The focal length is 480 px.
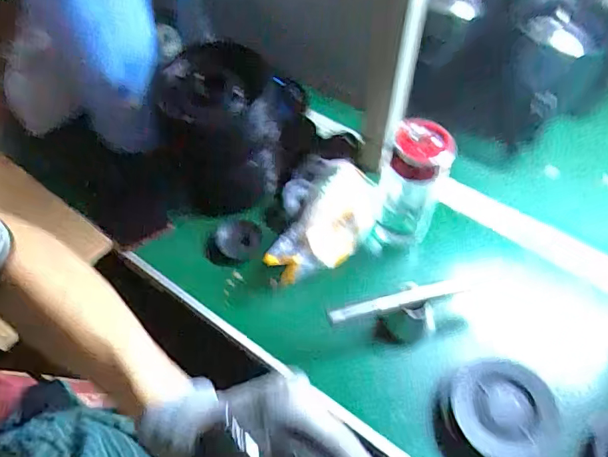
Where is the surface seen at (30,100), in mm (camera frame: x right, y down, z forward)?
(-412, -192, 728)

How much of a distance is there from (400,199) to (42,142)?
0.597 meters

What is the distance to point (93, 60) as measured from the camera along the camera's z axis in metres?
0.654

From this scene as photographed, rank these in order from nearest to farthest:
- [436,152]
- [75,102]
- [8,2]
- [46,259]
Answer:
[46,259], [436,152], [8,2], [75,102]

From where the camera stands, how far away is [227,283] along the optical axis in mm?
622

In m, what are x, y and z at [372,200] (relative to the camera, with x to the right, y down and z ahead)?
(0.090, -0.036, 0.635)

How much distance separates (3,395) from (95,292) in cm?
33.7

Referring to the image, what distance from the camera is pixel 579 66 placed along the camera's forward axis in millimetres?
675

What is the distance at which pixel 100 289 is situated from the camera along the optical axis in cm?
36.3

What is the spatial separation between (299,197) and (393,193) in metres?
0.131

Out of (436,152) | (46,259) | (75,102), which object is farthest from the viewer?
(75,102)

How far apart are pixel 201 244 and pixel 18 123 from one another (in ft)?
1.297

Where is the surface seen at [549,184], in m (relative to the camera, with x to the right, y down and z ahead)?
(0.403, -0.071, 0.789)

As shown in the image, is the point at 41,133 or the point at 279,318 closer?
the point at 279,318

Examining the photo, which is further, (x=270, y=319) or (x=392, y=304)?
(x=270, y=319)

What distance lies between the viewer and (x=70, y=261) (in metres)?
0.369

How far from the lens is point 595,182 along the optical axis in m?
0.778

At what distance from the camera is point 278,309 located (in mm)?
607

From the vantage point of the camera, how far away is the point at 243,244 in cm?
63.2

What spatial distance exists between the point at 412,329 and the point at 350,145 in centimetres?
32.6

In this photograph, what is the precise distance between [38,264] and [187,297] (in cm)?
26.5

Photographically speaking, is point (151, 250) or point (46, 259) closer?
point (46, 259)

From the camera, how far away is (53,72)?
68.6cm
